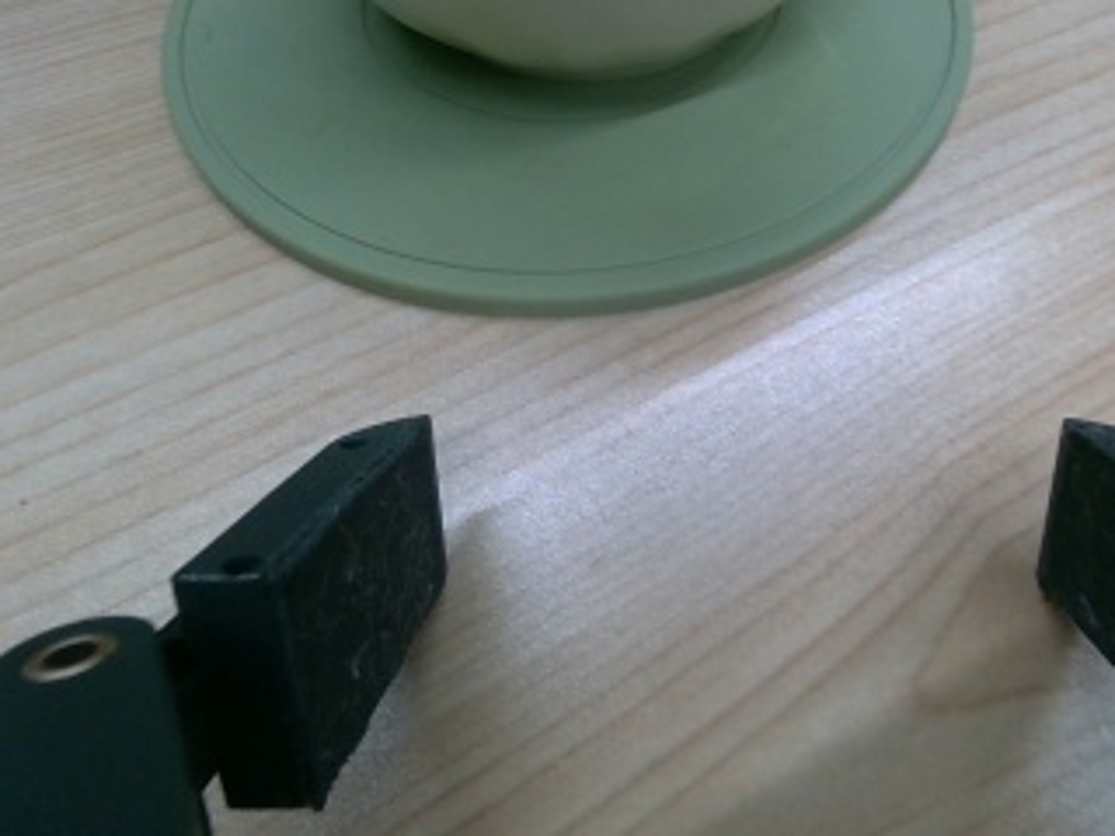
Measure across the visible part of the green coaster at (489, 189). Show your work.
Actual size ≈ 13.0 cm
Edges: (193, 156), (928, 156)
Apparent size = 928 - 193 = 735 px
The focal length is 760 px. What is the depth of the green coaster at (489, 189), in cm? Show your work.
Distance from the camera = focal length * actual size / apparent size = 760 * 13.0 / 735 = 13.4 cm
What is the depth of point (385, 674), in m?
0.075
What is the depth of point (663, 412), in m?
0.113
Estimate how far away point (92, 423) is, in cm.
11.2
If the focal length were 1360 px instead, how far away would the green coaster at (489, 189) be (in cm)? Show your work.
Distance from the camera = focal length * actual size / apparent size = 1360 * 13.0 / 735 = 24.1 cm
